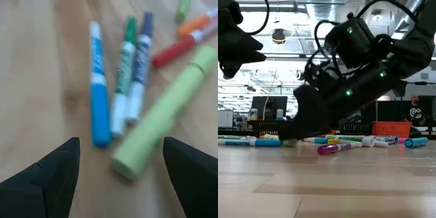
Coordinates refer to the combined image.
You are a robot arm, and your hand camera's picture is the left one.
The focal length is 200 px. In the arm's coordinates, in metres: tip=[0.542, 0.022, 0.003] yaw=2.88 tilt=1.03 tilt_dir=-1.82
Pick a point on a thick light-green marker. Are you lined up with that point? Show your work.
Thick light-green marker: at (163, 109)
Spot straight below the gripper: (121, 143)
Offset right in the picture ~ 0.027 m
Offset up in the picture ~ 0.023 m
Picture right, in the arm's axes = (cos(yaw), sin(yaw)) = (cos(2.88), sin(2.88)) = (-0.966, 0.259)
Picture up, in the arm's axes = (-sin(yaw), cos(yaw)) = (-0.259, -0.966)
Move = offset right * picture right + offset up * picture up = 0.027 * (-0.966, 0.259) + 0.023 * (-0.259, -0.966) = (-0.032, -0.015) m
Goal = tip + move = (0.542, 0.022) + (-0.032, -0.015) = (0.510, 0.007) m
Distance to move = sqrt((-0.032)**2 + (-0.015)**2) = 0.035 m
Lined up (within 0.02 m)? 0.035 >= 0.02, so no
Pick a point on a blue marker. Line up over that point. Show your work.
Blue marker: at (97, 91)
Spot straight below the gripper: (121, 143)
Offset right in the picture ~ -0.014 m
Offset up in the picture ~ 0.044 m
Picture right, in the arm's axes = (cos(yaw), sin(yaw)) = (cos(2.88), sin(2.88)) = (-0.966, 0.259)
Picture up, in the arm's axes = (-sin(yaw), cos(yaw)) = (-0.259, -0.966)
Move = offset right * picture right + offset up * picture up = -0.014 * (-0.966, 0.259) + 0.044 * (-0.259, -0.966) = (0.002, -0.046) m
Goal = tip + move = (0.542, 0.022) + (0.002, -0.046) = (0.544, -0.024) m
Distance to move = sqrt(0.002**2 + (-0.046)**2) = 0.046 m
Lined up before moving (within 0.02 m)? 0.046 >= 0.02, so no
